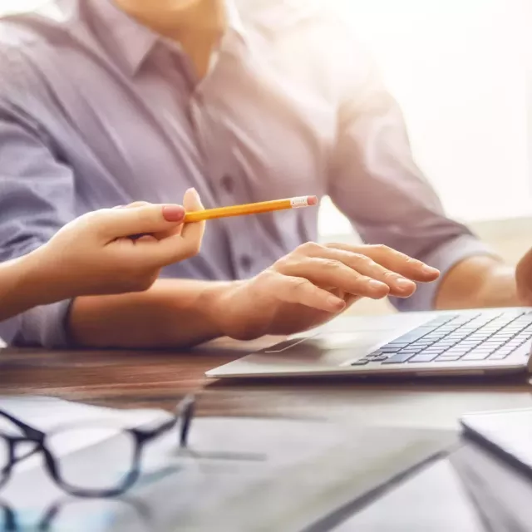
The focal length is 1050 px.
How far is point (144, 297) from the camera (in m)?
1.017
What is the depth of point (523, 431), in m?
0.698
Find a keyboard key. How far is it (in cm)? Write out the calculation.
Location: (414, 335)
Opposite edges: (396, 342), (432, 328)
Span in the image = √((432 - 396)² + (342 - 328)²) = 39 px
Physical span ≈ 3.3 cm
Depth = focal length × physical span / span in the image = 1050 × 3.3 / 39 = 88.8 cm
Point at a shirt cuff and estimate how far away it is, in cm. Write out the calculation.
Location: (444, 266)
Opposite edges: (400, 310), (475, 237)
Span in the image = √((475 - 400)² + (310 - 237)²) = 105 px
Physical span ≈ 12.7 cm
Depth = focal length × physical span / span in the image = 1050 × 12.7 / 105 = 127.0 cm
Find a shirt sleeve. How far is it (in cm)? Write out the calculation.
Location: (391, 184)
Opposite edges: (353, 46), (433, 301)
Span in the image = √((433 - 353)² + (301 - 46)²) = 267 px
Physical span ≈ 34.9 cm
Depth = focal length × physical span / span in the image = 1050 × 34.9 / 267 = 137.2 cm
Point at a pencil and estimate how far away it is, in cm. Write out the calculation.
Location: (253, 208)
Opposite edges: (184, 218), (316, 199)
Span in the image = √((316 - 184)² + (218 - 199)²) = 133 px
Physical span ≈ 11.6 cm
Depth = focal length × physical span / span in the image = 1050 × 11.6 / 133 = 91.6 cm
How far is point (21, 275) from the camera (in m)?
0.944
